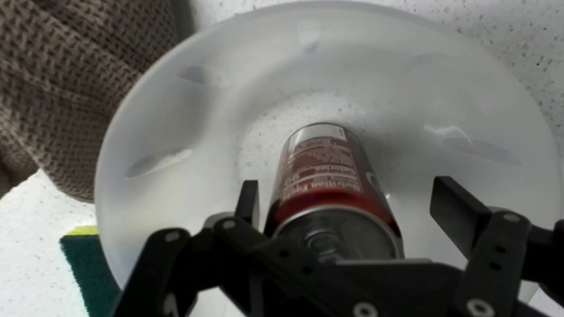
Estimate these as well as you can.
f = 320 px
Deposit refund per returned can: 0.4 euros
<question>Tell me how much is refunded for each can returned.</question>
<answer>The refund for each returned can is 0.4 euros.</answer>
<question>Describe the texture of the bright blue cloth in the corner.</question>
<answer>The cloth in the corner is brown rather than bright blue, and it has a bumpy, knitted-looking texture.</answer>
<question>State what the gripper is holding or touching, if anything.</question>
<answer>Nothing, its jaws are open</answer>
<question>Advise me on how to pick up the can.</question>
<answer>Grip the can around its sides with light, even pressure so it doesn't dent.</answer>
<question>If I'm looking through this camera, how far away is the point at <391, 302>? I need it in m. Roughly is fine.</question>
<answer>0.08 m</answer>
<question>Give me the range from the camera to the red can at <325, 176>. I need it in m. Roughly is fine.</question>
<answer>0.14 m</answer>
<question>What's the camera depth reading for the point at <12, 31>? I need it in m. Roughly is fine.</question>
<answer>0.13 m</answer>
<question>Tell me the distance from the viewpoint to the frosted white bowl at <176, 127>. I need it in m. Roughly is fine.</question>
<answer>0.17 m</answer>
